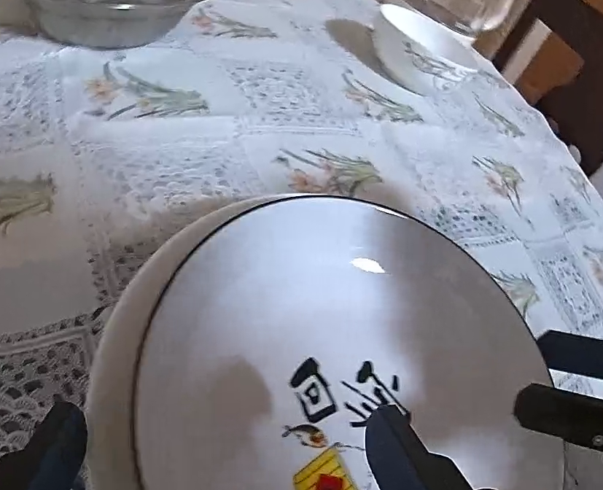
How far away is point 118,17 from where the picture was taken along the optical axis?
0.24 meters

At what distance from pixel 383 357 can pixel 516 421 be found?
0.228 feet

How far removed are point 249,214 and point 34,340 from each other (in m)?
0.10

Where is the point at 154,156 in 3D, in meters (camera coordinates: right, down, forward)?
(-0.079, -0.050, 0.233)

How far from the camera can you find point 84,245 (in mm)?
183

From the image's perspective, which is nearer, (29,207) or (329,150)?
(29,207)

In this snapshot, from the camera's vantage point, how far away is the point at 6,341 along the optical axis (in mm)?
143

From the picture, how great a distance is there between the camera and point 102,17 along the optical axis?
0.24 meters

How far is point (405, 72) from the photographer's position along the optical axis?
396 millimetres

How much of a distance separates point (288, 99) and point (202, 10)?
0.479 ft

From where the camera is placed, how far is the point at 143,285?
134 mm

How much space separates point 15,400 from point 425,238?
18.4 cm

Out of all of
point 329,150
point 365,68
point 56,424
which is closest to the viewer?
point 56,424

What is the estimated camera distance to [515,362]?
18.6 cm

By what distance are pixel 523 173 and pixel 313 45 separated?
0.24 meters

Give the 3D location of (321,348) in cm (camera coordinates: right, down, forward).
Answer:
(0.8, 4.0, 17.2)

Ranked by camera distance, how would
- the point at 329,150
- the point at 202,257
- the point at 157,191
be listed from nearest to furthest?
the point at 202,257
the point at 157,191
the point at 329,150

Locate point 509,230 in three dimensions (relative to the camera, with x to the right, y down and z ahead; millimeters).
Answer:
(168, -15, 336)

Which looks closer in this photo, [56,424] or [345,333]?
[56,424]

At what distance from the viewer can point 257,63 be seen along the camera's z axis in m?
0.34

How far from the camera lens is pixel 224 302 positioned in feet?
0.50

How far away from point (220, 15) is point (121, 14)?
5.99 inches

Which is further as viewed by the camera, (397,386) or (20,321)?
(397,386)
